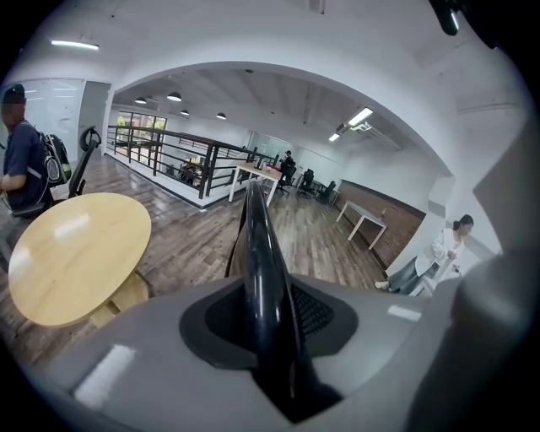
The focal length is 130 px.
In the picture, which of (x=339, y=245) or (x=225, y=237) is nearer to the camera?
(x=225, y=237)

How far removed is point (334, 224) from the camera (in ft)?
11.25

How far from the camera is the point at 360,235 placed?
3231mm

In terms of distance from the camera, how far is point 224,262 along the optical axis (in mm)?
1163

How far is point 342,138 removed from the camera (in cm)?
468.4

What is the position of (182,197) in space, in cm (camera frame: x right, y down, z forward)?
(-134.9, -24.6, 181.6)

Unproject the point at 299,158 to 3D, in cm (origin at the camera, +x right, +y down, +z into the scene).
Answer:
(144.3, -240.8, 520.3)

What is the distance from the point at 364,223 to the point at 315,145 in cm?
374.2

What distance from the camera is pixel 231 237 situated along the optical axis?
152.8 cm

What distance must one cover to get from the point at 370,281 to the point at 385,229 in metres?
1.61

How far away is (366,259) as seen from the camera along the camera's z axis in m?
2.19

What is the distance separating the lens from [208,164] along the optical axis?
1680 mm

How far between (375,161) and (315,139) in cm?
258.5

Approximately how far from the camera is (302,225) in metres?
2.58

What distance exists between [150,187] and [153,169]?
0.42 metres

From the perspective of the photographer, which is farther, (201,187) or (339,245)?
(339,245)
